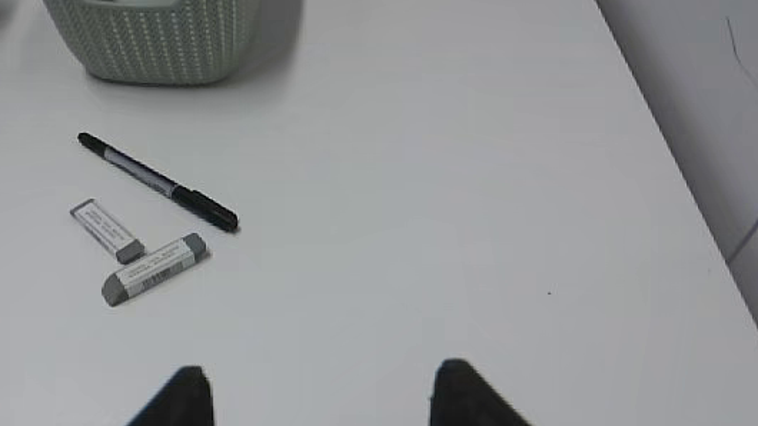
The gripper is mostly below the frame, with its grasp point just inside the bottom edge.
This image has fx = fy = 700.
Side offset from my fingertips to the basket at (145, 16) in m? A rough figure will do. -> left by 0.11
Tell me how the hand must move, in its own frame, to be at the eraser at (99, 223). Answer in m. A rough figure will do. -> left by 0.13, then down by 0.08, then forward by 0.31
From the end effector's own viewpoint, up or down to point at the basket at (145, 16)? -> up
